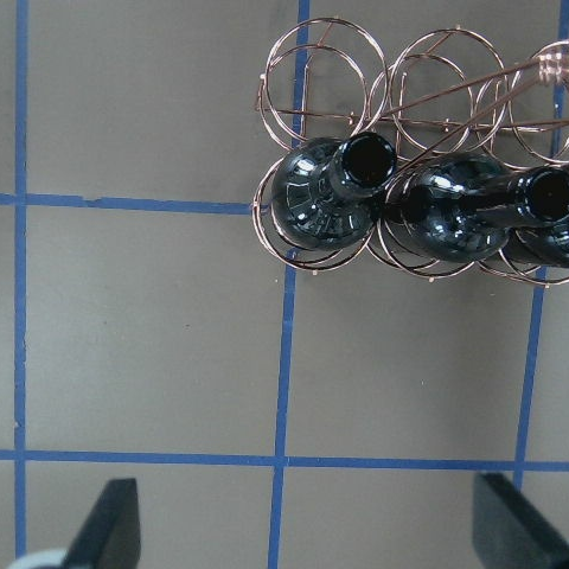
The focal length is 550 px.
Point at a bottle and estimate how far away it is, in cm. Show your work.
Location: (314, 208)
Edge pixels: (333, 139), (333, 249)
Size in the image = 249 − 139 = 110 px
Physical size ≈ 6.7 cm
Depth = focal length × physical size ÷ size in the image = 550 × 6.7 ÷ 110 = 33.5 cm
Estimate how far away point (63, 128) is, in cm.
48.0
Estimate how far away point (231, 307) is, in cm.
50.7
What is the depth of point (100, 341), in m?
0.51
